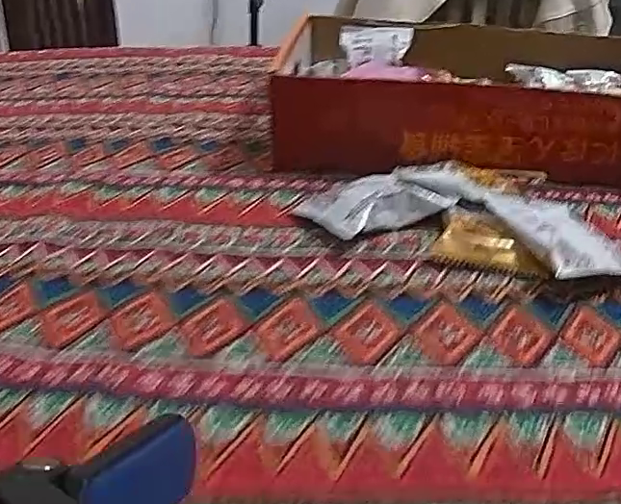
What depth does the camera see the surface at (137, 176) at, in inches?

~19.1 inches

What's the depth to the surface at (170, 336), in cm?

~32.5 centimeters

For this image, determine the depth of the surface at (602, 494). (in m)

~0.233 meters

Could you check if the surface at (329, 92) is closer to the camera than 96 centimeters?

Yes

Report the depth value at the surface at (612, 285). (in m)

~0.360 meters

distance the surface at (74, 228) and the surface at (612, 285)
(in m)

~0.310 meters

